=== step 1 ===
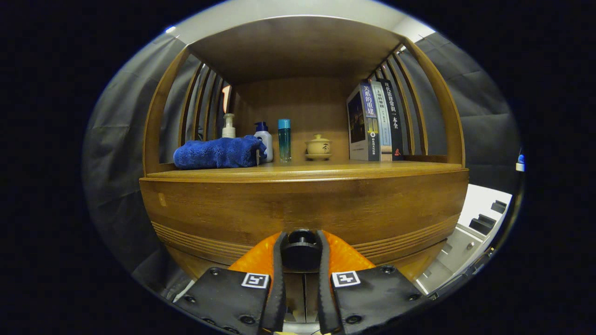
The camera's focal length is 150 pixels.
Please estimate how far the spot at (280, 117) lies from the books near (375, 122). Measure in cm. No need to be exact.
32 centimeters
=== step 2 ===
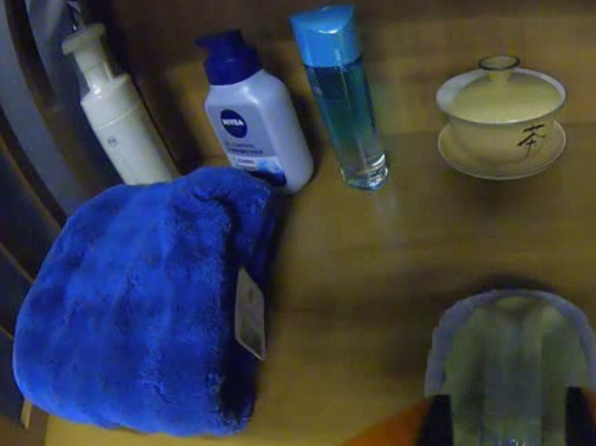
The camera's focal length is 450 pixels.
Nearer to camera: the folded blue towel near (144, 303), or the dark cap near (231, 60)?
the folded blue towel
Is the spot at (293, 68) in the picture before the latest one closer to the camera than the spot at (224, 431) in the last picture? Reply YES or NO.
NO
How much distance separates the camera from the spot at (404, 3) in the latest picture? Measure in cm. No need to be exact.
28 centimeters
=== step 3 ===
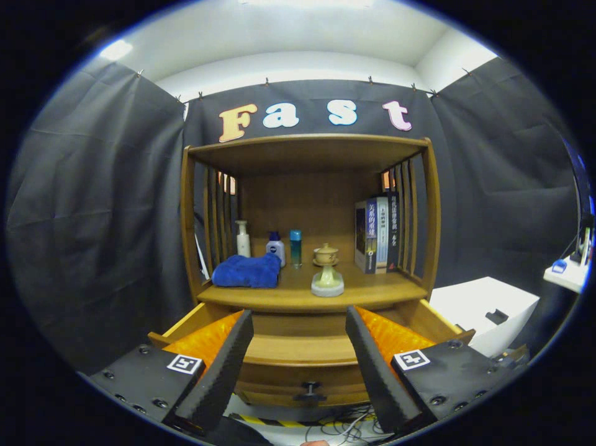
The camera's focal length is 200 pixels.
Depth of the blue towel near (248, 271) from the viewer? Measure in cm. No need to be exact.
47 centimeters
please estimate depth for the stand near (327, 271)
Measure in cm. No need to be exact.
45 centimeters
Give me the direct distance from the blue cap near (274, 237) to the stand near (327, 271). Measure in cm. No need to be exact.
28 centimeters
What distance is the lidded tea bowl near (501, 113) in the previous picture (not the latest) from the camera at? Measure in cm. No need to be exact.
24 centimeters
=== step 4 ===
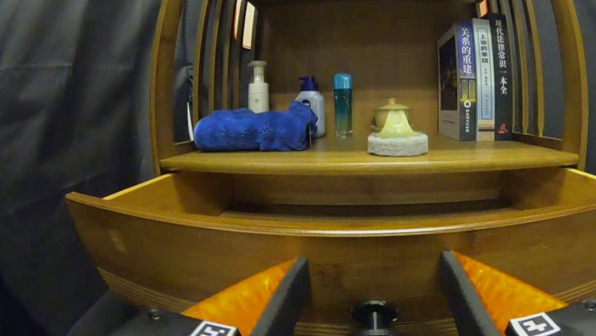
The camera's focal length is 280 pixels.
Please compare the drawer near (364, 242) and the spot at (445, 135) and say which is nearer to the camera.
the drawer near (364, 242)
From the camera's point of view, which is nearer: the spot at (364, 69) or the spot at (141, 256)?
the spot at (141, 256)
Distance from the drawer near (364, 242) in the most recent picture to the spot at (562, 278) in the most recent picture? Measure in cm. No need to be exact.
16 centimeters
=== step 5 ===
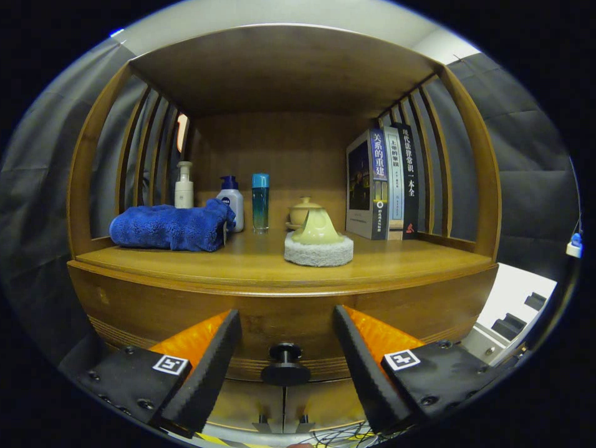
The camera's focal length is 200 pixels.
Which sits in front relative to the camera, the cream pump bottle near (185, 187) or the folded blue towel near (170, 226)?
the folded blue towel
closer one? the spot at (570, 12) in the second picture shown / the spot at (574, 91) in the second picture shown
the spot at (570, 12) in the second picture shown
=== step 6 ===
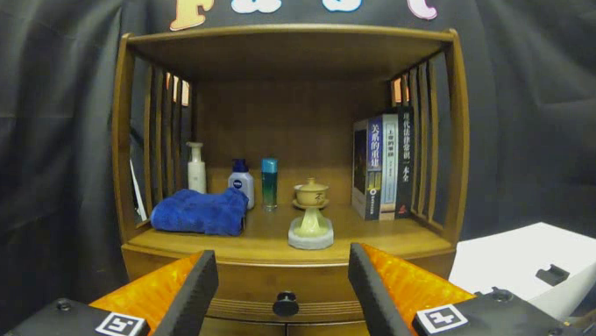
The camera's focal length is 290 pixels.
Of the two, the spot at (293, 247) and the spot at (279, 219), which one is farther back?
the spot at (279, 219)
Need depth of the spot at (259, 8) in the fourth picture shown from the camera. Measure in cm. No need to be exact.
60 centimeters
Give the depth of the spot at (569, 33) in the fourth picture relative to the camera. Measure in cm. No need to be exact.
19 centimeters
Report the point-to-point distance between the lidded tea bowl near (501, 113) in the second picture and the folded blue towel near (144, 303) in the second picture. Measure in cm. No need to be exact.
23 centimeters
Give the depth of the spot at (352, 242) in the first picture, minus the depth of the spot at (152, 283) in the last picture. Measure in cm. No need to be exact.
5 centimeters
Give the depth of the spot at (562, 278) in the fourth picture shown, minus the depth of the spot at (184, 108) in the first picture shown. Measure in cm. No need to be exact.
-12 centimeters
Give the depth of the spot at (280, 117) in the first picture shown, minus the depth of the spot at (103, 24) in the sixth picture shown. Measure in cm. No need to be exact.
-49 centimeters
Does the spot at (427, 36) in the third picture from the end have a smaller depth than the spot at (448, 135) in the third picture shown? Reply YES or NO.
YES
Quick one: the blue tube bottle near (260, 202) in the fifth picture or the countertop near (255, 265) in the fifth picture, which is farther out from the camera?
the blue tube bottle
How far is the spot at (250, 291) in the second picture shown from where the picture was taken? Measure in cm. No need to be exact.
25 centimeters
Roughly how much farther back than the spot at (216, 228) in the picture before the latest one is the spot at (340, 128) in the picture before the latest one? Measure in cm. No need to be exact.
26 centimeters
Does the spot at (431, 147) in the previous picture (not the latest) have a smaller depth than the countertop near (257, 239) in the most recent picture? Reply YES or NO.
YES
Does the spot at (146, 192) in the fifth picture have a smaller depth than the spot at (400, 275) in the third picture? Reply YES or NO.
YES
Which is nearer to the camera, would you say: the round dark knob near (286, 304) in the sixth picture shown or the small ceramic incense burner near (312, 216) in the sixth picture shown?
the round dark knob
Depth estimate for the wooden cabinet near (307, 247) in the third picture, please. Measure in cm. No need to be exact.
75 centimeters
